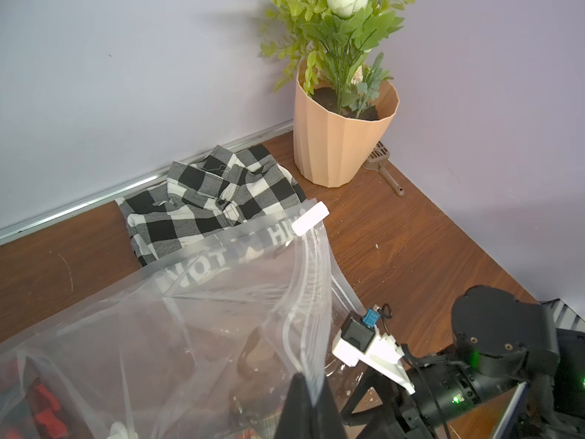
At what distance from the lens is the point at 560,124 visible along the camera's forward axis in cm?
39.6

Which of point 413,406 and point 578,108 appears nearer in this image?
point 413,406

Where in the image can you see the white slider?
[309, 220]

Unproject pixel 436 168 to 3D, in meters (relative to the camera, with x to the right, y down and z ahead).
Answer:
(0.354, -0.115, 0.591)

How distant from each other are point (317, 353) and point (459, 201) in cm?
63.8

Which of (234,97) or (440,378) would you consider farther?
(234,97)

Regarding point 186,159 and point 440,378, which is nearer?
point 440,378

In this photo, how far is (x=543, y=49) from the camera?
381mm

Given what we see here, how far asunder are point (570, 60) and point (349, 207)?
1.319ft

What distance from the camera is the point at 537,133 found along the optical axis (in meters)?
0.423

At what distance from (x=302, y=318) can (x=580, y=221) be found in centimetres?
62.1

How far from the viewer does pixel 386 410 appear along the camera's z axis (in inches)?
8.95

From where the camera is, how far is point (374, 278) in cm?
47.0

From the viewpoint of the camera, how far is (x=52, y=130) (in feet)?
1.246

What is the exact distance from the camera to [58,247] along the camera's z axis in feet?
1.374

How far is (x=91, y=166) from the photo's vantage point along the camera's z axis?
444 millimetres

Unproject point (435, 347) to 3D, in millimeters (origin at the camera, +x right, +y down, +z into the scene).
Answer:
(258, 216, 417)

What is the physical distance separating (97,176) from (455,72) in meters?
0.700
